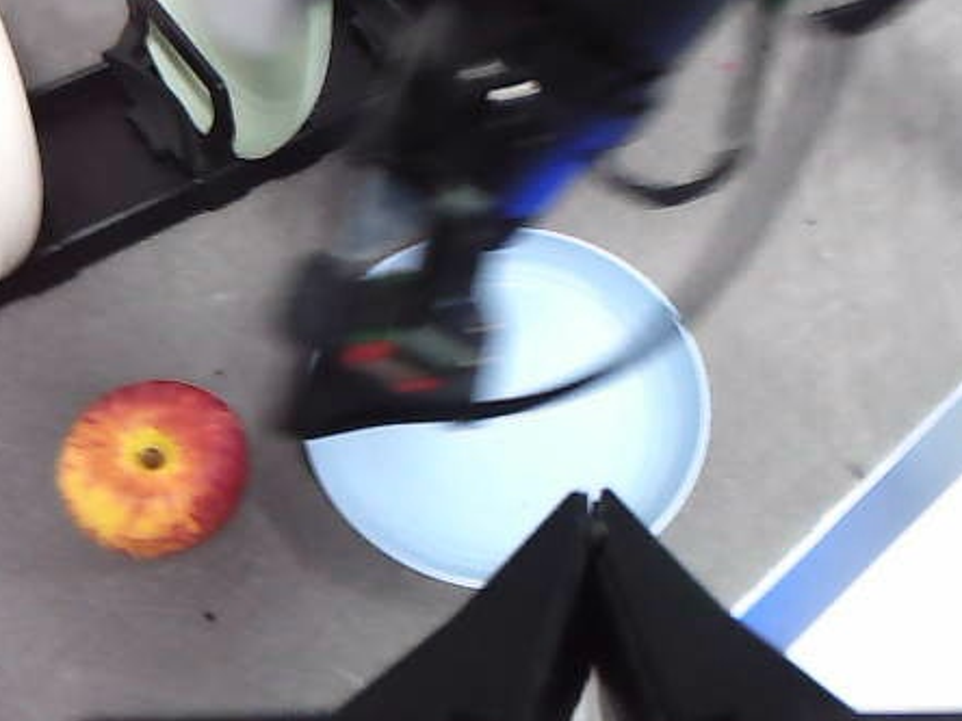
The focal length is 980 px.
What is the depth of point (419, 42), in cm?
26.4
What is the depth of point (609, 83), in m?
0.257
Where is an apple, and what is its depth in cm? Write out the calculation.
Position in the image: (152, 457)
Opposite edges: (124, 550), (180, 384)
Apparent size = sqrt((180 - 124)^2 + (550 - 384)^2) = 175 px
True size ≈ 7.1 cm
Depth = focal length * true size / apparent size = 980 * 7.1 / 175 = 39.8 cm
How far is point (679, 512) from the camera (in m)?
0.485
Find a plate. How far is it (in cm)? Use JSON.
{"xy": [447, 496], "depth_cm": 46.9}
